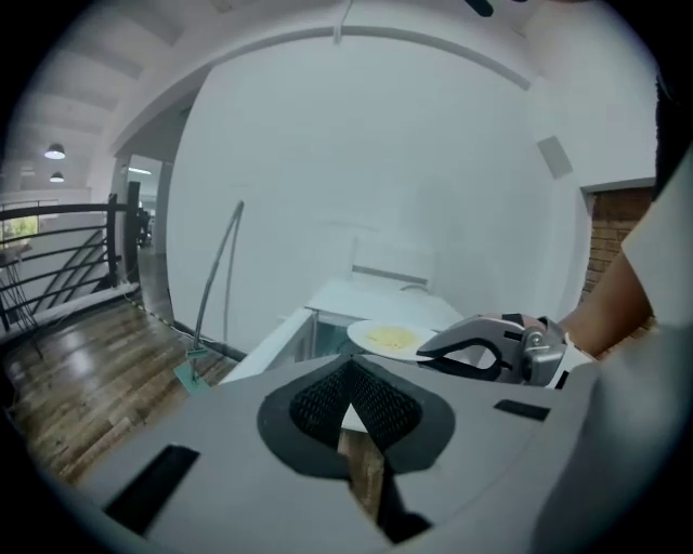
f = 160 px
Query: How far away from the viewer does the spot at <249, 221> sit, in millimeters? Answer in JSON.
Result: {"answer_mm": 658}
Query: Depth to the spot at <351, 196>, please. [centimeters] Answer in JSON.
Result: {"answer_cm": 60.2}
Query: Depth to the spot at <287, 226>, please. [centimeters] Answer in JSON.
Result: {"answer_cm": 64.8}
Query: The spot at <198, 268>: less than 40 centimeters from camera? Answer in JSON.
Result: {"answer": false}
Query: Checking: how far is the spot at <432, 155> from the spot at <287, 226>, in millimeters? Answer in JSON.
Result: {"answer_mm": 673}
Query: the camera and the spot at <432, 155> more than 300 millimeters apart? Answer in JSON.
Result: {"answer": true}
